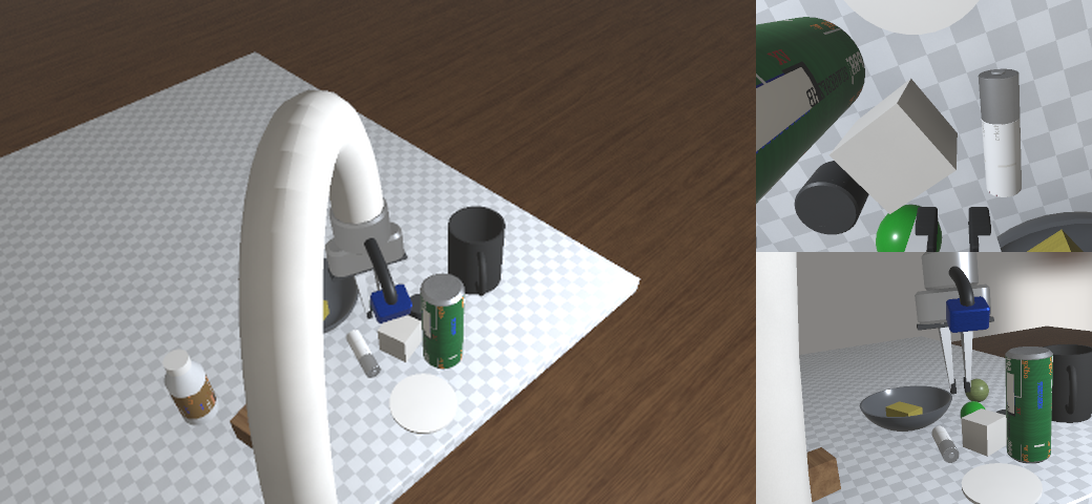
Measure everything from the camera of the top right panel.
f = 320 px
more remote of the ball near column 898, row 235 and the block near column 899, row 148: the ball
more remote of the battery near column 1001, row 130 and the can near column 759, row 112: the battery
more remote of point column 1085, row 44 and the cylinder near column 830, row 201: the cylinder near column 830, row 201
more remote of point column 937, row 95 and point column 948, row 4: point column 937, row 95
